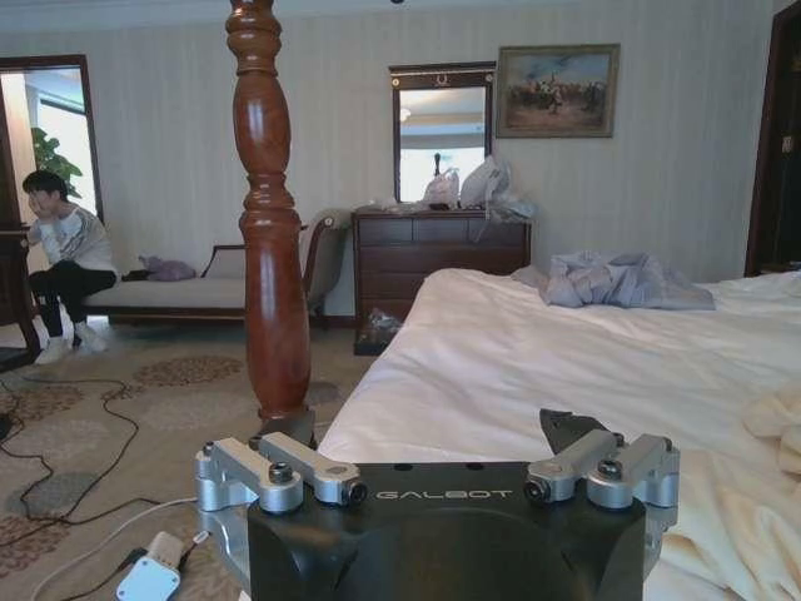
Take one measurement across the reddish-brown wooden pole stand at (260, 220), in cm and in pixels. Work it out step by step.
Real size ≈ 8.4 cm
Edge pixels: (239, 222), (298, 218)
Size in pixels = √((298 − 239)² + (222 − 218)²) = 59 px
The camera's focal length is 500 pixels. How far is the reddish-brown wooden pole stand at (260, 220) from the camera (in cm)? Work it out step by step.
Depth = focal length × real size / size in pixels = 500 × 8.4 / 59 = 71.2 cm
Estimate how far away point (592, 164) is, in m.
3.514
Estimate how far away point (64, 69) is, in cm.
383.6
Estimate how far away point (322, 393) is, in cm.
240.7
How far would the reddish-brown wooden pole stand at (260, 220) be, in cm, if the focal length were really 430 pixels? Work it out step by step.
Depth = focal length × real size / size in pixels = 430 × 8.4 / 59 = 61.2 cm
